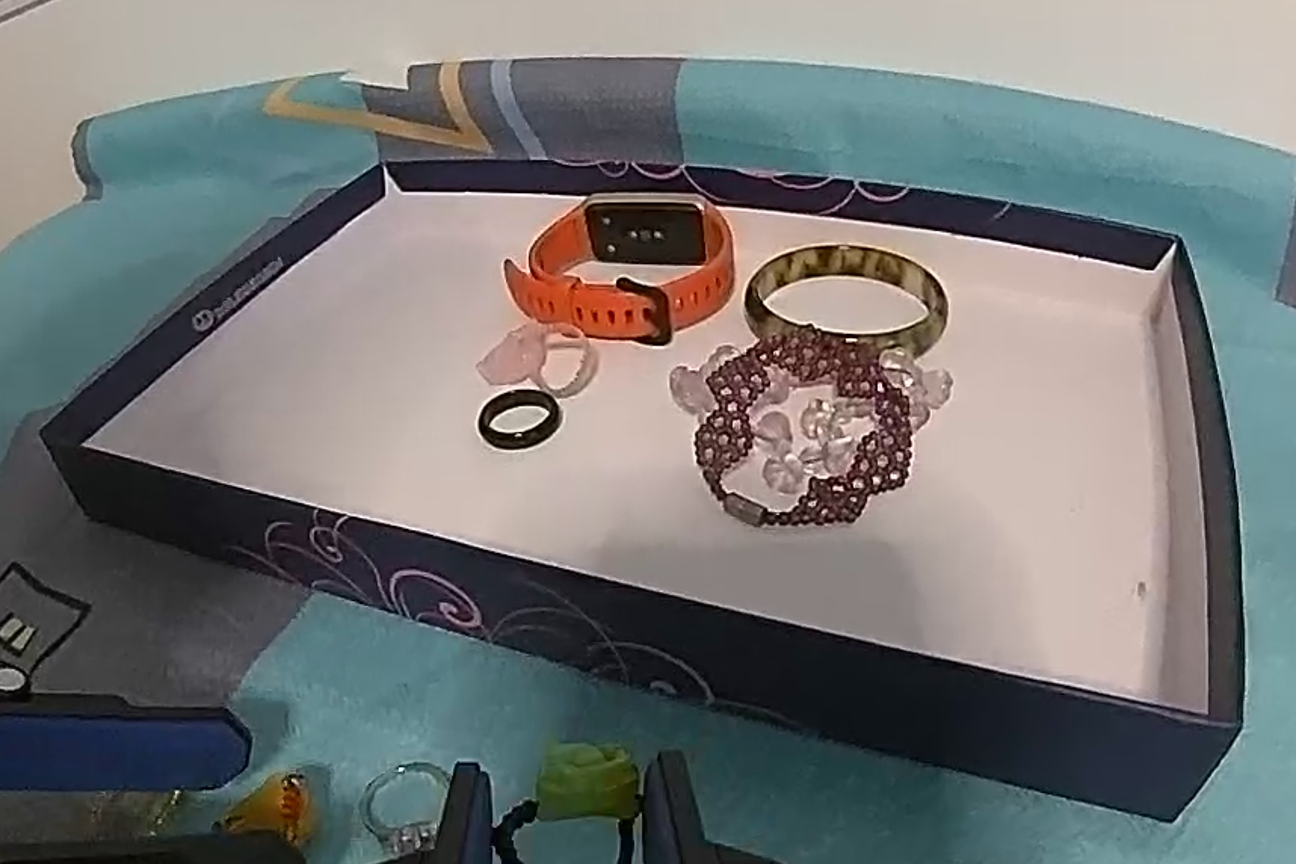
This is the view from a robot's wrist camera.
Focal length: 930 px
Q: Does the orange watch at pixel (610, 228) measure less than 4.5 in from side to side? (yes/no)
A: Yes
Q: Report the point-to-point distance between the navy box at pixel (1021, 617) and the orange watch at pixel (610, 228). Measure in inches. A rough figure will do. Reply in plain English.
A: They're about 7 in apart.
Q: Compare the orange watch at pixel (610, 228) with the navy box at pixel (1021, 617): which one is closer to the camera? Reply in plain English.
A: The closer one is the navy box.
